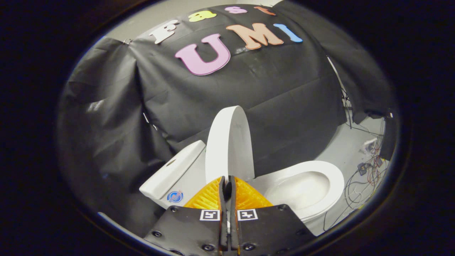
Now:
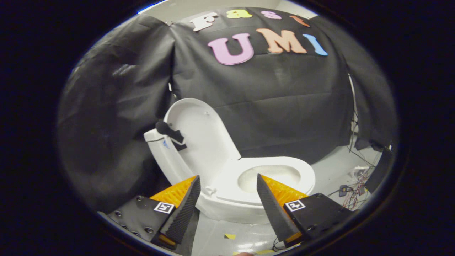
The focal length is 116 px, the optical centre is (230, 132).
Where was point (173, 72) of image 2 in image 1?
[144, 99]
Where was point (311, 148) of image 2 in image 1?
[316, 139]
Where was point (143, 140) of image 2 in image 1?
[142, 194]
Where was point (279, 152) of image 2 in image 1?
[289, 154]
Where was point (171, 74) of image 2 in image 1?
[143, 102]
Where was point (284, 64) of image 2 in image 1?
[265, 59]
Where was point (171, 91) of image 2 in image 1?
[149, 122]
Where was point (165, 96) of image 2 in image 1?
[145, 131]
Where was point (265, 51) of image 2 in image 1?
[242, 50]
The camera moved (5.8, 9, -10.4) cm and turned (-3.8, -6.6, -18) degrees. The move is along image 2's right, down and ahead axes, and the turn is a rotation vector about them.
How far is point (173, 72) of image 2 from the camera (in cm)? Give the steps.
Match in image 1: (144, 99)
Lens distortion: too large to triangulate
Depth ≈ 68.2 cm
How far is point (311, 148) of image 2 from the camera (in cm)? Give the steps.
Match in image 1: (316, 139)
Lens distortion: too large to triangulate
Depth ≈ 74.0 cm
